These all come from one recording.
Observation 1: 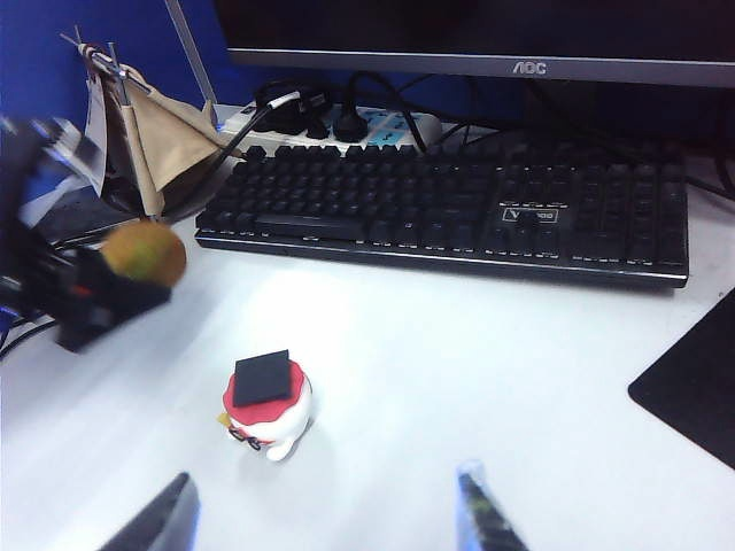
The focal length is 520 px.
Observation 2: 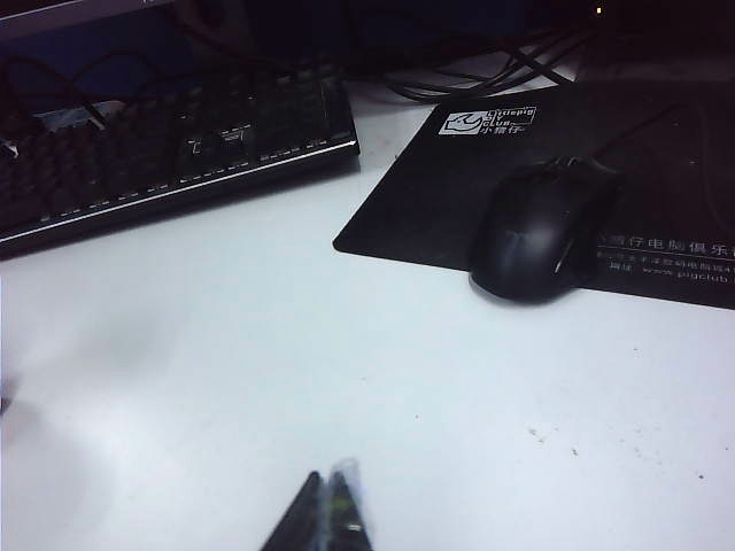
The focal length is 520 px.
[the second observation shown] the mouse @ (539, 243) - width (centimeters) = 6.1
